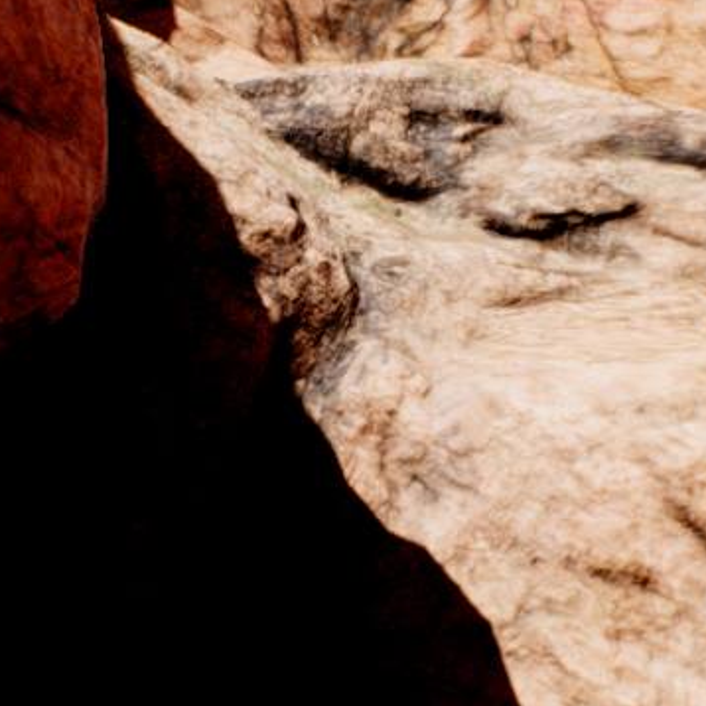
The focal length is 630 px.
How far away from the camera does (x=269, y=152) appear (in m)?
5.71

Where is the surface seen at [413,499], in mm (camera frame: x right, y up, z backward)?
(379, -946, -4288)

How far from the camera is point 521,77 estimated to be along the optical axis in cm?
610

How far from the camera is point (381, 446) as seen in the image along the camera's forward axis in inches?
175

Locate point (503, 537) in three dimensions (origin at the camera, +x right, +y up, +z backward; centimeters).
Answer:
(87, -106, -388)

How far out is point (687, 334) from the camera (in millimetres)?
4038

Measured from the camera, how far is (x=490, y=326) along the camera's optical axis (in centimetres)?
477

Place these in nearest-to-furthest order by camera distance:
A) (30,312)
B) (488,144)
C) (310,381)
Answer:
1. (30,312)
2. (310,381)
3. (488,144)

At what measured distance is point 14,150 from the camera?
2.43m

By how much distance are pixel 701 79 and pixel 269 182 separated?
32.2 ft

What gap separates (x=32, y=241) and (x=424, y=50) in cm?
1025

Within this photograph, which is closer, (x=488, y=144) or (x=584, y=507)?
(x=584, y=507)

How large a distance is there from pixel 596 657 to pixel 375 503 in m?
1.53

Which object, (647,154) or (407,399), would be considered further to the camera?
(647,154)

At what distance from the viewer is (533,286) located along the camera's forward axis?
15.9 ft

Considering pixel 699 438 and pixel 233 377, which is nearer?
pixel 699 438

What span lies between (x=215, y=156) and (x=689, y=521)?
157 inches

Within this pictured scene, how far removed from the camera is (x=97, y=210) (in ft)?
10.7

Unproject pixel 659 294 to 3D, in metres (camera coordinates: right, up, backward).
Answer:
(2.12, 0.43, -4.51)

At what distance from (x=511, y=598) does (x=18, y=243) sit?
319cm

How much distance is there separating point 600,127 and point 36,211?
4.64 meters

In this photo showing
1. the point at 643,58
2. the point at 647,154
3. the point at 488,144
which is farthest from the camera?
the point at 643,58

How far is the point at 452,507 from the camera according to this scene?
13.5ft
